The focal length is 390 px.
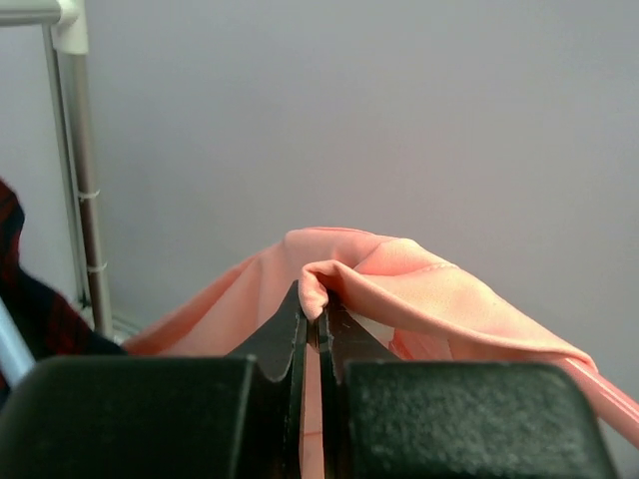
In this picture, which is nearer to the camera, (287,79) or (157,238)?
(287,79)

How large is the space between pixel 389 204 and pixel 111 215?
47.7cm

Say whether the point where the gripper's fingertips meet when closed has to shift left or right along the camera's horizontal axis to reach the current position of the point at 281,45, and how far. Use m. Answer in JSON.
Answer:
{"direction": "left", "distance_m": 0.045}

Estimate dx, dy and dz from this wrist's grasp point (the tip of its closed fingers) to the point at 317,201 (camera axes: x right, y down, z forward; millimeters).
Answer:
(-4, -77, 382)

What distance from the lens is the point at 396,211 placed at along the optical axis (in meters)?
0.505

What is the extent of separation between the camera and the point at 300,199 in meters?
0.539

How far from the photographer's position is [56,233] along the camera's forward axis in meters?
0.664

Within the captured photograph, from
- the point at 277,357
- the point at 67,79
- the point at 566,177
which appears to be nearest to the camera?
the point at 277,357

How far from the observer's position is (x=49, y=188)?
0.612 meters

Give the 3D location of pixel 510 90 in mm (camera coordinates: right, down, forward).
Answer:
(200, -161, 406)

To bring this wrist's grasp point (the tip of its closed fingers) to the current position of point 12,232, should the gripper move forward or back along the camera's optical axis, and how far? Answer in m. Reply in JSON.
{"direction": "forward", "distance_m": 0.160}

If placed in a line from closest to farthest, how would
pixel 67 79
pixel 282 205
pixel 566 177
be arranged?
pixel 67 79
pixel 566 177
pixel 282 205

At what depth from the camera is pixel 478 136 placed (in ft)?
1.430

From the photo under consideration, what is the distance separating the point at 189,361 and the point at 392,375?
0.060ft

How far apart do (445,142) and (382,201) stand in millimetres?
105

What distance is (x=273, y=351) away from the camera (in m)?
0.082

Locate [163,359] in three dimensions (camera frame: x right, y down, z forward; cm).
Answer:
(-1.4, 1.1, 3.5)

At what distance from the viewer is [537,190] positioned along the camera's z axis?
0.446 m

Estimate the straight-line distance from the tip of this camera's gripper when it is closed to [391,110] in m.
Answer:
0.356

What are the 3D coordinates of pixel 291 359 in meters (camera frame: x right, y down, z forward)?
(-0.006, 0.023, 0.077)

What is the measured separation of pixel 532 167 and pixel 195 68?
426mm

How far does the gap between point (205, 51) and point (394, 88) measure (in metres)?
0.239

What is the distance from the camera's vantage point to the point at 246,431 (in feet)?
0.112

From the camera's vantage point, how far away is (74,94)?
1.143 feet

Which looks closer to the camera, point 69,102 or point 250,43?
point 69,102

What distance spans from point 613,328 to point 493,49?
395 mm

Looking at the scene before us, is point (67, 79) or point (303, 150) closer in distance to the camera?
point (67, 79)
